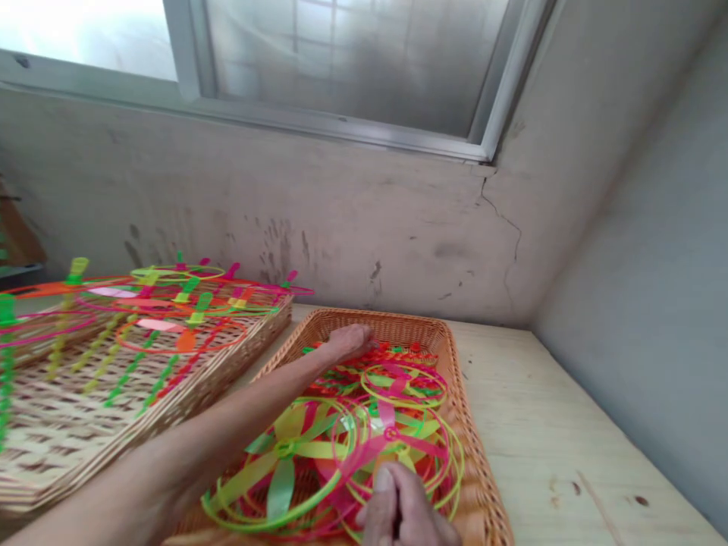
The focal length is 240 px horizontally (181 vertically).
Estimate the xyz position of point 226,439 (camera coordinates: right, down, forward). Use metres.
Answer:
(-0.101, 0.166, 0.198)

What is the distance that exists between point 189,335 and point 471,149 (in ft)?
2.30

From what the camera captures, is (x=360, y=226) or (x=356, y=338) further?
(x=360, y=226)

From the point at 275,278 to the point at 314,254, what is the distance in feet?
0.48

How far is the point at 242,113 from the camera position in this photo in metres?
0.51

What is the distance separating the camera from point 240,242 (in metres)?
0.65

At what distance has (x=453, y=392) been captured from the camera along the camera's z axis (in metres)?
0.33

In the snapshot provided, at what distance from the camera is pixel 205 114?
1.693 ft

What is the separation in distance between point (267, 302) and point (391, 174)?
0.47m

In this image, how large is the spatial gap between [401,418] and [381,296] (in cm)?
41.7

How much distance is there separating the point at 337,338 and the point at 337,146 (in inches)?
19.27

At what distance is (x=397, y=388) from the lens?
13.42 inches

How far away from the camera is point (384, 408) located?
12.02 inches

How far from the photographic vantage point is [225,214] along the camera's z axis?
610 mm

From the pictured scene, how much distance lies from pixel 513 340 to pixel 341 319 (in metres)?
0.49

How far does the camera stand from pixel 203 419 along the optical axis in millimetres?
201

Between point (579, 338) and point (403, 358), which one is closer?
point (403, 358)

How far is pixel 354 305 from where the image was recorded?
28.01 inches

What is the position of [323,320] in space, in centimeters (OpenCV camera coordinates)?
(-8.4, 13.6, 53.5)

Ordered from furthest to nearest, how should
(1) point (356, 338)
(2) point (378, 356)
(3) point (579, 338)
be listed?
(3) point (579, 338) > (2) point (378, 356) > (1) point (356, 338)

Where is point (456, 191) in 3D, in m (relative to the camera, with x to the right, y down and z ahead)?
(0.212, -0.248, 0.516)

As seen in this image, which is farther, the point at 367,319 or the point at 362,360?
the point at 367,319

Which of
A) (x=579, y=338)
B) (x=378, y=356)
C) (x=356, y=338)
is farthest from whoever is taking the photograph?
(x=579, y=338)
